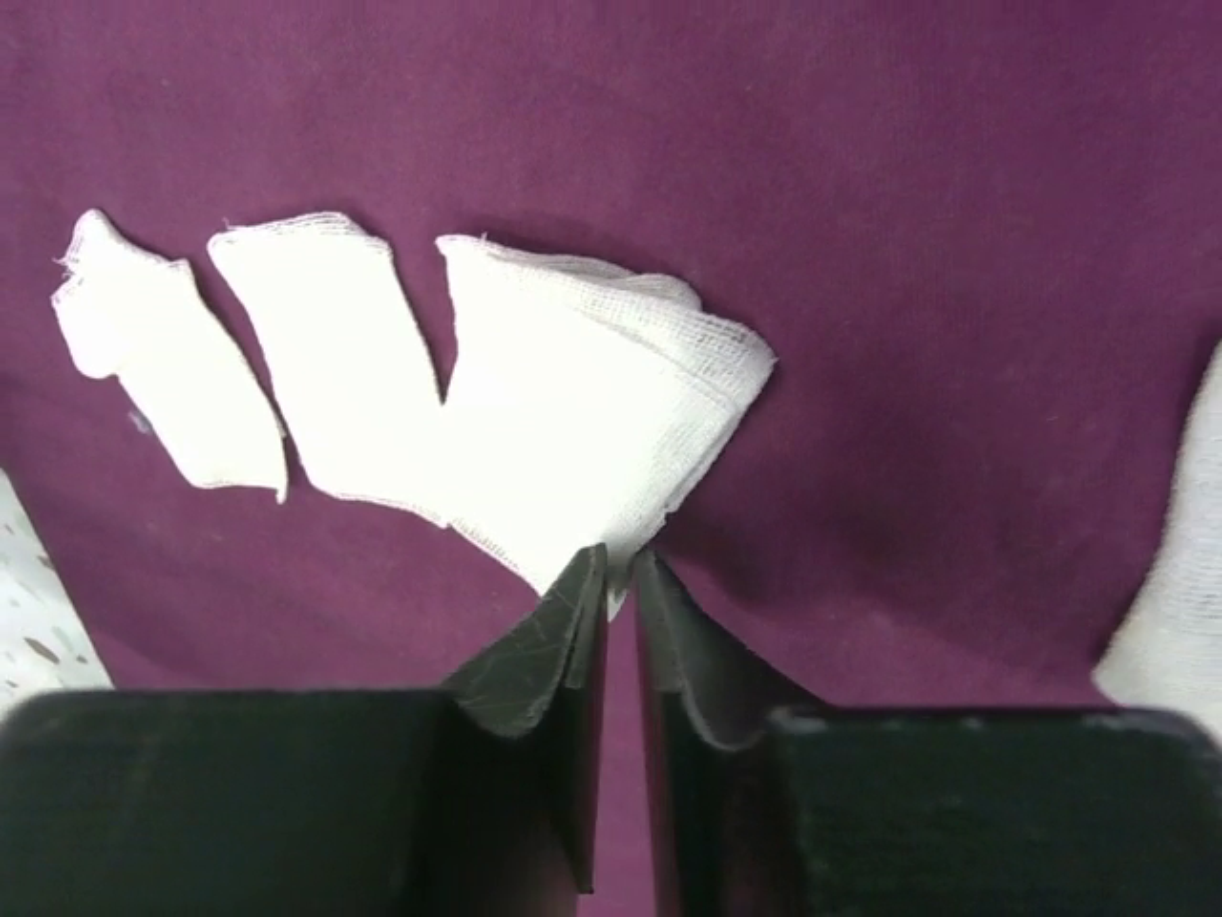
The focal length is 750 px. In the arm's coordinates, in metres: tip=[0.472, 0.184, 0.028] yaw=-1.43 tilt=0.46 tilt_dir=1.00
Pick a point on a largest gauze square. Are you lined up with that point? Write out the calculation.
Largest gauze square: pixel (573, 411)
Where the gripper would land: (619, 560)
Gap right in the image ≈ -0.009 m
Gap up in the image ≈ 0.031 m
Image right, in the arm's axes = (cos(yaw), sin(yaw)) = (cos(-1.43), sin(-1.43)) = (0.140, -0.990)
Image up, in the arm's axes = (-sin(yaw), cos(yaw)) = (0.990, 0.140)
Move = gap right * image right + gap up * image up = -0.009 * (0.140, -0.990) + 0.031 * (0.990, 0.140) = (0.029, 0.013) m
Target = tip + move = (0.472, 0.184) + (0.029, 0.013) = (0.501, 0.197) m
Length of the move = sqrt(0.029^2 + 0.013^2) = 0.032 m
Lined up (within 0.02 m)? 0.032 >= 0.02, so no
